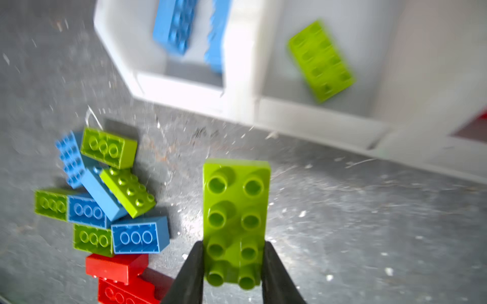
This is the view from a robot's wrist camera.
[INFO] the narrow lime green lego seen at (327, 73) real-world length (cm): 6.2
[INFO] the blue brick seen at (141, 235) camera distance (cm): 19.7
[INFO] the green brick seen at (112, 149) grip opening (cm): 3.4
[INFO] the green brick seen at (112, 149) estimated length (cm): 7.0
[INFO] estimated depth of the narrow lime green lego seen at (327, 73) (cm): 15.0
